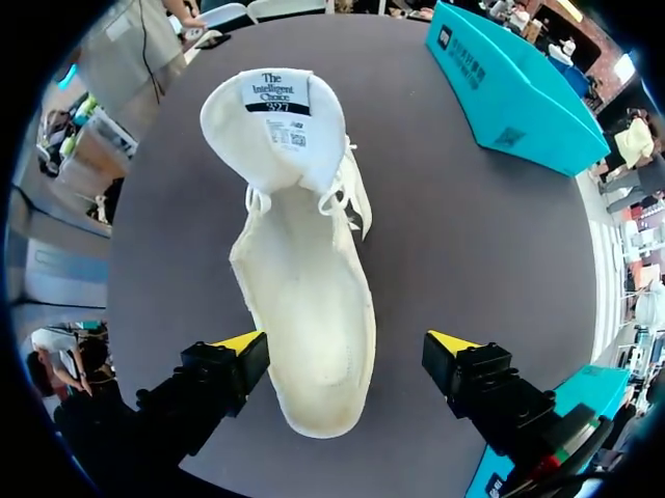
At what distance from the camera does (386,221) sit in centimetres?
23.2

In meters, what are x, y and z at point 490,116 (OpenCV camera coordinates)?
(0.202, -0.195, 0.211)

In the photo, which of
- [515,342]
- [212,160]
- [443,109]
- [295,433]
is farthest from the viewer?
[443,109]

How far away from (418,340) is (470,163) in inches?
9.50

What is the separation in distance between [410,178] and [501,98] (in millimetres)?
183

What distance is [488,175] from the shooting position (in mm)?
248

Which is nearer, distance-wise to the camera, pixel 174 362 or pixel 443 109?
pixel 174 362

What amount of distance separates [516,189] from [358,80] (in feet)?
0.994

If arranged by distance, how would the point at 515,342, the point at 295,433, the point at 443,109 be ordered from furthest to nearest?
1. the point at 443,109
2. the point at 515,342
3. the point at 295,433

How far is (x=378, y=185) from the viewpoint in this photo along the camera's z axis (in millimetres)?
239

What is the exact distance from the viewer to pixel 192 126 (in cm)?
25.7

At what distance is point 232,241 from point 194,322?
0.111 metres

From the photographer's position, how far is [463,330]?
0.213 meters

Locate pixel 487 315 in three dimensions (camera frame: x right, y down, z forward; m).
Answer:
(0.169, 0.073, 0.216)

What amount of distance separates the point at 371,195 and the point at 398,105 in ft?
0.547

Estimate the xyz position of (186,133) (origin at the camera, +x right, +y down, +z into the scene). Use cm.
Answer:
(-27.5, -20.9, 25.5)

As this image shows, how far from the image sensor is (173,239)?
8.83 inches

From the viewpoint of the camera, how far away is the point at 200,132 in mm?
254

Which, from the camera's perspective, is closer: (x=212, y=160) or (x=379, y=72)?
(x=212, y=160)

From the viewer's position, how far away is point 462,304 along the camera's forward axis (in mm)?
218

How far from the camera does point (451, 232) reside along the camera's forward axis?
232 millimetres

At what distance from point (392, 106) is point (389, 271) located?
240 mm

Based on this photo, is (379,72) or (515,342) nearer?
(515,342)
